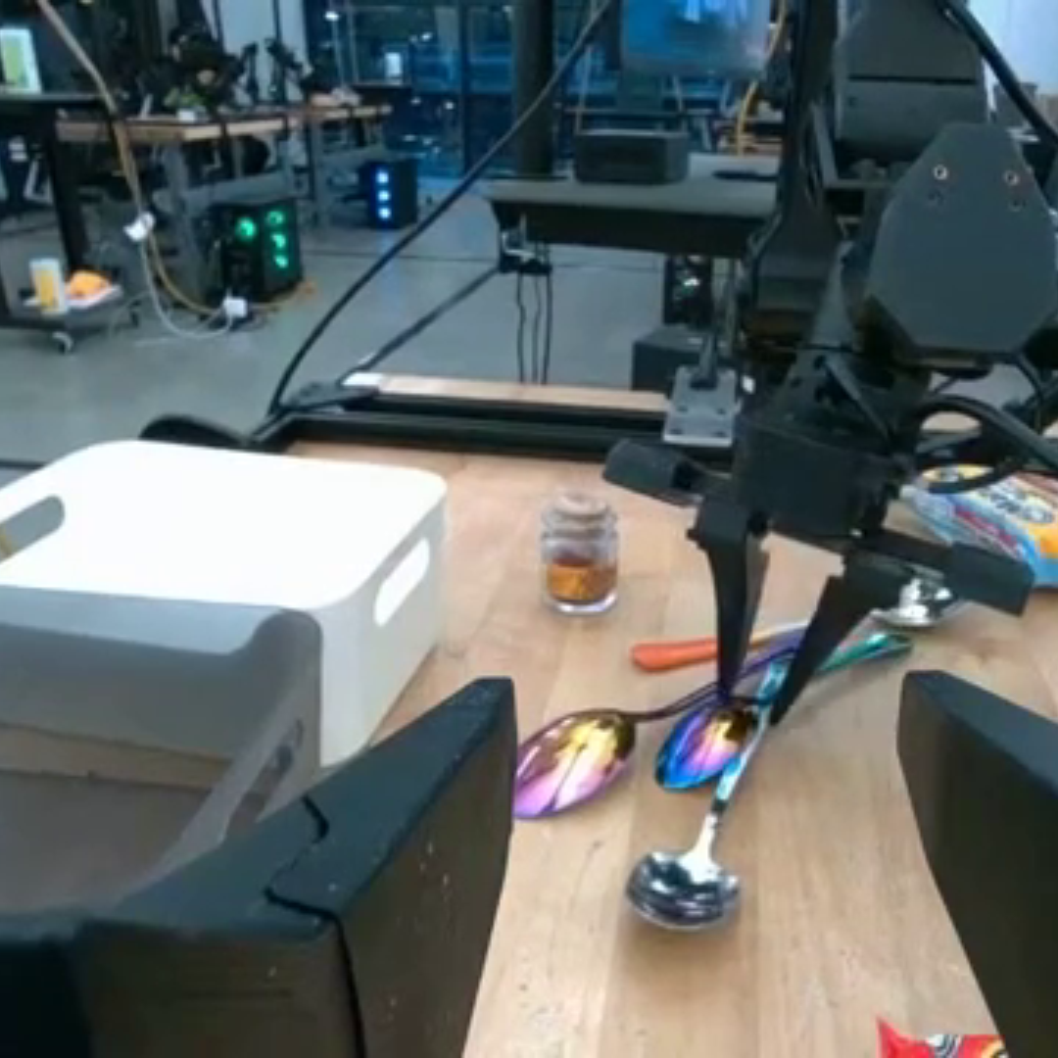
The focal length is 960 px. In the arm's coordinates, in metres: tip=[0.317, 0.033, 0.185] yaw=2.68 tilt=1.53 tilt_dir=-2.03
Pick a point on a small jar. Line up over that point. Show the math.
Small jar: at (583, 551)
Going straight down, the gripper lands: below the image
Error right in the image ≈ -0.023 m
Error up in the image ≈ 0.358 m
Image right, in the arm's axes = (cos(yaw), sin(yaw)) = (cos(2.68), sin(2.68)) = (-0.895, 0.445)
Image up, in the arm's axes = (-sin(yaw), cos(yaw)) = (-0.445, -0.895)
Move = error right × image right + error up × image up = -0.023 × (-0.895, 0.445) + 0.358 × (-0.445, -0.895) = (-0.139, -0.331) m
Goal = tip + move = (0.317, 0.033) + (-0.139, -0.331) = (0.178, -0.298) m
Length of the move = √((-0.139)² + (-0.331)²) = 0.359 m
Lined up already (within 0.02 m)? 0.359 ≥ 0.02, so no
